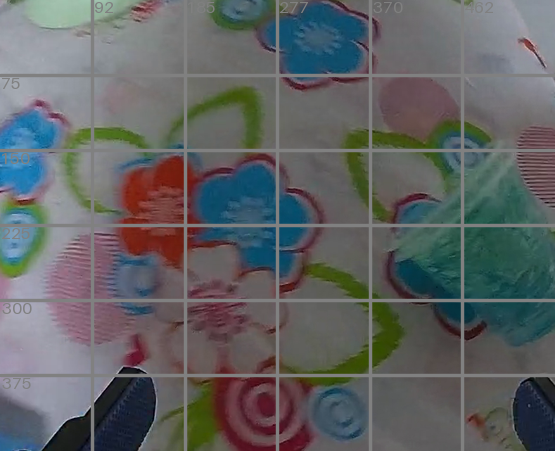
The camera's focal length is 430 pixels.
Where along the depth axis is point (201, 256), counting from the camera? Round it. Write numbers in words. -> Twenty-three centimetres
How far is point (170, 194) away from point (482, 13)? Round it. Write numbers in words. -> Twenty-eight centimetres
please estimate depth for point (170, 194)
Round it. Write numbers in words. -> Twenty-five centimetres
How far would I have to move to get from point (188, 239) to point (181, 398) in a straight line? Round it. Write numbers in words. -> Nine centimetres
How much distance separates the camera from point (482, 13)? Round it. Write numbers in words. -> Thirty centimetres
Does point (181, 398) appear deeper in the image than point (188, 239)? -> No
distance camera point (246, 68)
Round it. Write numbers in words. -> Twenty-eight centimetres
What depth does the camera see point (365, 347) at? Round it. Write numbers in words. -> Twenty-one centimetres
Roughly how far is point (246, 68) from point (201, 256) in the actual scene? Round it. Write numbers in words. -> Thirteen centimetres
